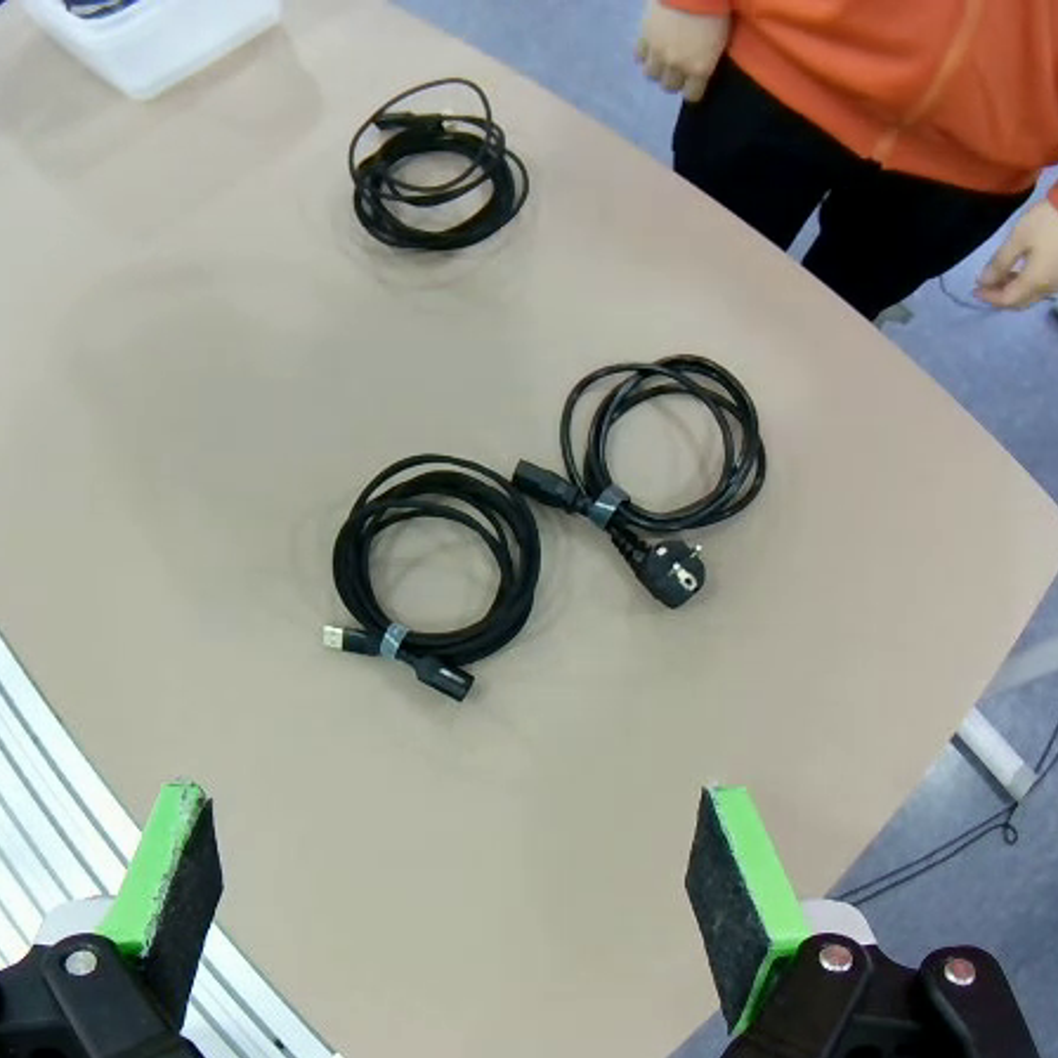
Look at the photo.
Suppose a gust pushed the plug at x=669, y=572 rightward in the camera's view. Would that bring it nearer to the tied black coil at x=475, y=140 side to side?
no
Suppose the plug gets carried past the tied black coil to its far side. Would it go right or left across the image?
left
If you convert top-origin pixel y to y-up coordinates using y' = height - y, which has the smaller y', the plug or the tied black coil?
the plug
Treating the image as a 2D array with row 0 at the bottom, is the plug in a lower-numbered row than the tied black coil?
yes
